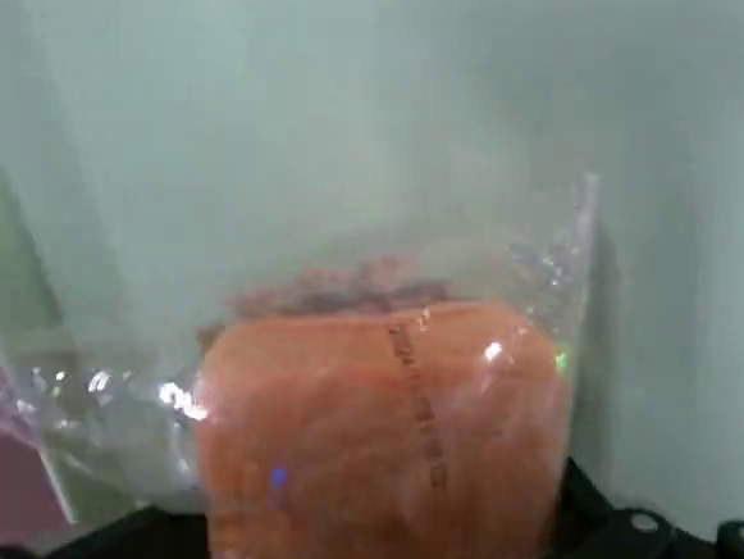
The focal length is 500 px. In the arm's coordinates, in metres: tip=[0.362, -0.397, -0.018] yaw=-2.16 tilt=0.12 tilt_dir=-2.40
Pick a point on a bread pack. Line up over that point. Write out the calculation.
Bread pack: at (384, 431)
Where the gripper would land: (385, 432)
Error right in the image ~ -0.002 m
Error up in the image ~ 0.026 m
Image right, in the arm's axes = (cos(yaw), sin(yaw)) = (cos(-2.16), sin(-2.16)) = (-0.556, -0.831)
Image up, in the arm's axes = (-sin(yaw), cos(yaw)) = (0.831, -0.556)
Move = error right * image right + error up * image up = -0.002 * (-0.556, -0.831) + 0.026 * (0.831, -0.556) = (0.023, -0.013) m
Target = tip + move = (0.362, -0.397) + (0.023, -0.013) = (0.385, -0.410) m
Distance to move = sqrt(0.023**2 + (-0.013)**2) = 0.026 m
Already lined up (within 0.02 m)? 0.026 >= 0.02, so no
